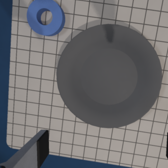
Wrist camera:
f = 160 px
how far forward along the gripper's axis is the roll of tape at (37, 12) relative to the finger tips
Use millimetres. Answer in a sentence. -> Only counting the approach direction, the roll of tape at (37, 12) is forward of the fingertip plane by 187 mm.
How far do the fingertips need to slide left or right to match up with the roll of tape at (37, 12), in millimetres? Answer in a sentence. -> Relative to the jaws, the side-to-side position of the roll of tape at (37, 12) is 139 mm to the left.
